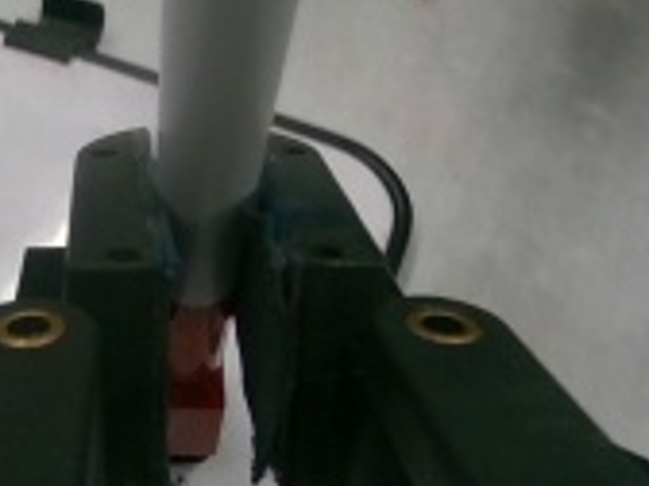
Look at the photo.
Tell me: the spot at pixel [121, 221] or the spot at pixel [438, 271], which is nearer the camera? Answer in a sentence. In the comparison between the spot at pixel [121, 221] and the spot at pixel [438, 271], the closer to the camera is the spot at pixel [121, 221].
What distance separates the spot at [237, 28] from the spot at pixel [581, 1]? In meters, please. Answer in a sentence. A string stretched from the spot at [237, 28] to the spot at pixel [581, 1] would measure 0.167 m.
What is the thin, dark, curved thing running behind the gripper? A black cable
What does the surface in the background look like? A plain, pale grey-white surface
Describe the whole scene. A dark gripper with brass-coloured rings holds a pale grey cylinder between its jaws. A red object sits just beneath the cylinder, and a black cable curves across the pale surface behind. The picture is rather blurry.
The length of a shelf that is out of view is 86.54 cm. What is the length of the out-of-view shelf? 86.54 cm
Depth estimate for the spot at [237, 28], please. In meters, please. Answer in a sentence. From the lens, the spot at [237, 28] is about 0.078 m away.
